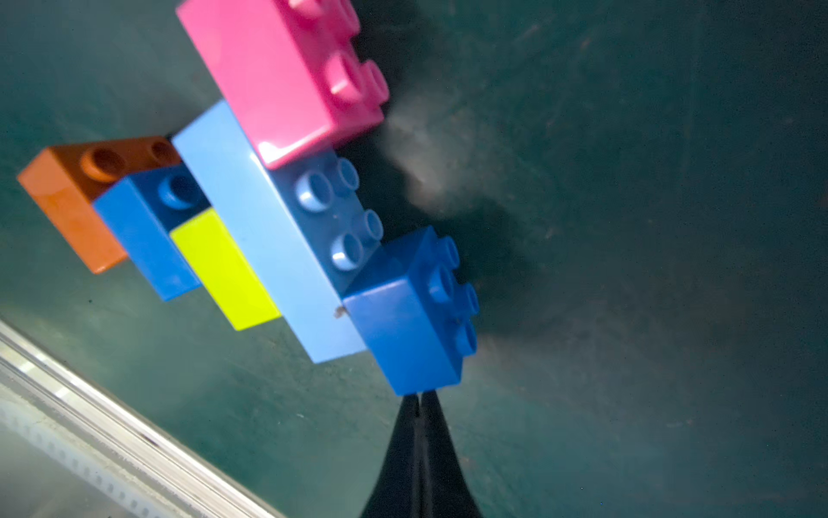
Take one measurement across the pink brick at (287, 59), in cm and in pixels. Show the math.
Real span: about 3.5 cm
Edges: (223, 94), (359, 21)
Apparent span = sqrt((359 - 223)^2 + (94 - 21)^2) = 154 px
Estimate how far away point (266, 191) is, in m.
0.065
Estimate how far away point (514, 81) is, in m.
0.075
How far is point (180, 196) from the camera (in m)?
0.083
